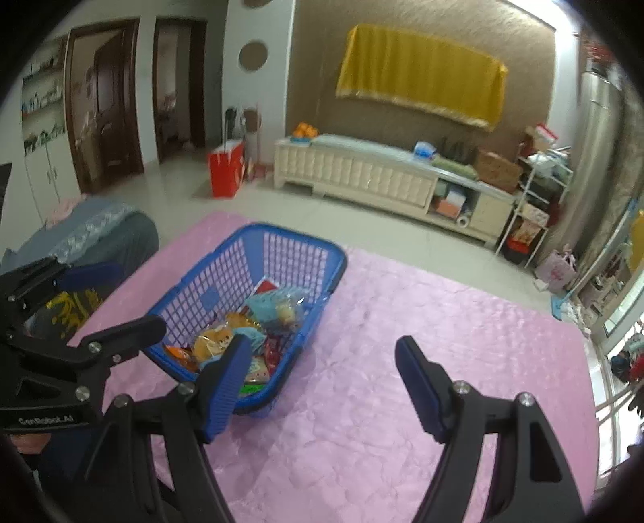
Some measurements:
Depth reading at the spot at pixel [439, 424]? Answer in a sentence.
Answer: The estimated depth of the spot at pixel [439, 424] from the camera is 0.06 m.
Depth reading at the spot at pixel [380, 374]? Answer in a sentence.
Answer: The estimated depth of the spot at pixel [380, 374] from the camera is 0.34 m.
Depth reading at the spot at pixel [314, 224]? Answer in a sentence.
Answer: The estimated depth of the spot at pixel [314, 224] from the camera is 1.45 m.
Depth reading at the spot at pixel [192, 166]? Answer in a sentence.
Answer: The estimated depth of the spot at pixel [192, 166] from the camera is 2.21 m.
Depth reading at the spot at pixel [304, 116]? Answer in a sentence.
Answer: The estimated depth of the spot at pixel [304, 116] from the camera is 1.71 m.
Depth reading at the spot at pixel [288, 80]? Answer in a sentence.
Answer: The estimated depth of the spot at pixel [288, 80] from the camera is 1.52 m.
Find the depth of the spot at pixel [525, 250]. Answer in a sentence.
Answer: The spot at pixel [525, 250] is at a depth of 1.28 m.
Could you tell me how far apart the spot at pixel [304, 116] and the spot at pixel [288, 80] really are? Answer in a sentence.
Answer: The distance separating the spot at pixel [304, 116] and the spot at pixel [288, 80] is roughly 0.35 m.
